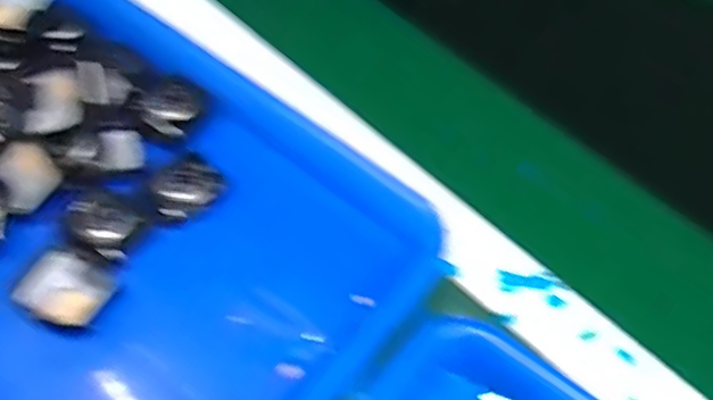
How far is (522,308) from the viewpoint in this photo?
400 mm

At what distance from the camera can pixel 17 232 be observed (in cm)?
38.5

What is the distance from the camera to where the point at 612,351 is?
1.288 feet

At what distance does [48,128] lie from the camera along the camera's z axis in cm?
41.1

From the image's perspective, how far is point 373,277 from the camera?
38.9 centimetres

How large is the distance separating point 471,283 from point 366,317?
65 mm

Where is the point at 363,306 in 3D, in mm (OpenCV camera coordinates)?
(3, 54, 382)

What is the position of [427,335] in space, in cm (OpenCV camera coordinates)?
(3.4, 6.5, 35.7)

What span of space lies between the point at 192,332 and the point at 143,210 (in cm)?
7.5

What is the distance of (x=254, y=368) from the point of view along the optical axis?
1.187 ft

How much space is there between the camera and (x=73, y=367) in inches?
13.98

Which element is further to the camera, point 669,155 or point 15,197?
point 669,155

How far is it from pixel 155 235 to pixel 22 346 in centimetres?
8.3

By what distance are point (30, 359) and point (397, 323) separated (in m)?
0.17

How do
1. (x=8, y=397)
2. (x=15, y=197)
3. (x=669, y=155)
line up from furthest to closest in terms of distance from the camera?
1. (x=669, y=155)
2. (x=15, y=197)
3. (x=8, y=397)

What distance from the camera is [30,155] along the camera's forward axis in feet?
1.33

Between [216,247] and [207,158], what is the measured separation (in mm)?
55

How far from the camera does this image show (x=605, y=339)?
39.6cm

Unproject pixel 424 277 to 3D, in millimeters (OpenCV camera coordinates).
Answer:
(35, 40, 380)

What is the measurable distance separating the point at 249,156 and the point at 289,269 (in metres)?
0.07

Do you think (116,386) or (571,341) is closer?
(116,386)

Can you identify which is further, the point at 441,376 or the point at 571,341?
the point at 571,341

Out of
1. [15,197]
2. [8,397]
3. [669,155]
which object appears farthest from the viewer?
[669,155]
